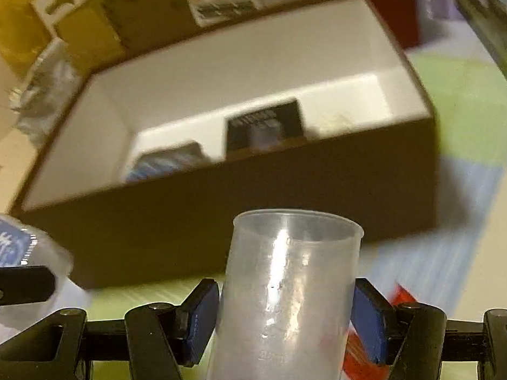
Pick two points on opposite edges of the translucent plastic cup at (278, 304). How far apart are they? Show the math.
Physical size ~ 4.2 cm
Edge pixels: (221, 295), (349, 316)
Size in the image = sqrt((349 - 221)**2 + (316 - 295)**2) = 130 px
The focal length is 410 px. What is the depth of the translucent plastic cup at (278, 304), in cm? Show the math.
Distance = focal length * physical size / size in the image = 410 * 4.2 / 130 = 13.2 cm
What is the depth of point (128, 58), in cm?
44.8
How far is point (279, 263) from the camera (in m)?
0.12
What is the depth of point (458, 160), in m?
0.35
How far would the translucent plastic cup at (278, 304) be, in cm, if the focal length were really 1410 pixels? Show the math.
Distance = focal length * physical size / size in the image = 1410 * 4.2 / 130 = 45.6 cm
